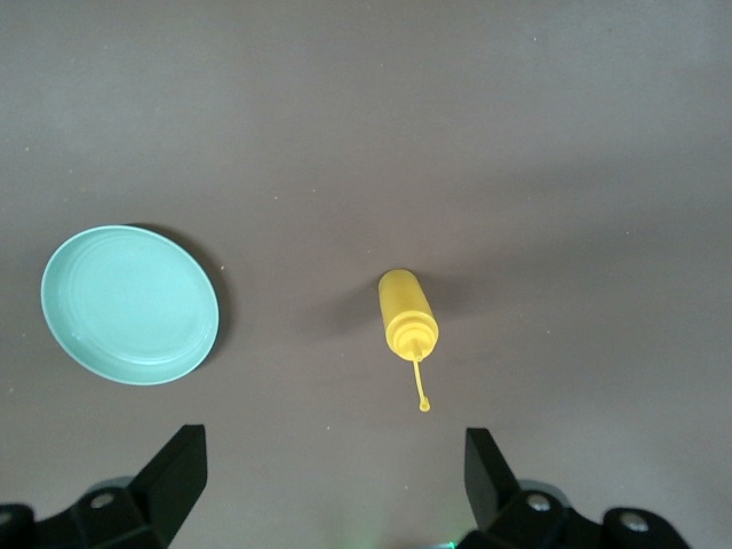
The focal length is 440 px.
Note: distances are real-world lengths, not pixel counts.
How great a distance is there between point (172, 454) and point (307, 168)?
39.7 centimetres

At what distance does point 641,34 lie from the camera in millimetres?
452

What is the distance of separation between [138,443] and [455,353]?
17.48 inches

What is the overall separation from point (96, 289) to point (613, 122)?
0.616 m

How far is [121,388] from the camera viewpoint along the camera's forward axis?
56.9 cm

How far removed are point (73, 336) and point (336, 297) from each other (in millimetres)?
319

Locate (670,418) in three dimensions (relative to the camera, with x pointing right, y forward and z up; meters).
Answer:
(0.419, 0.608, -0.197)

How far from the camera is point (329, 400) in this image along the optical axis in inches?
22.96

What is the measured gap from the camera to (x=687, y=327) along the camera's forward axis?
22.15 inches

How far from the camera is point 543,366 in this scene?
575mm

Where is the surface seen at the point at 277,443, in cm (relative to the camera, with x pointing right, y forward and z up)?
(-12.5, 60.3, -22.8)

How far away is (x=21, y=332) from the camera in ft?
1.771

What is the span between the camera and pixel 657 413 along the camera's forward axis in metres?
0.606

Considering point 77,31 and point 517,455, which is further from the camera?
point 517,455

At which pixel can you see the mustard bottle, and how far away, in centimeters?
[407, 315], 39.9 centimeters

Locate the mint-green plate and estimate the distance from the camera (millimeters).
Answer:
(129, 303), 525 millimeters

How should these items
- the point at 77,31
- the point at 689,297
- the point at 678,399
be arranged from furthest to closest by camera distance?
the point at 678,399
the point at 689,297
the point at 77,31

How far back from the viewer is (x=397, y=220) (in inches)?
19.94

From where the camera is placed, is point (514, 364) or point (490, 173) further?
point (514, 364)
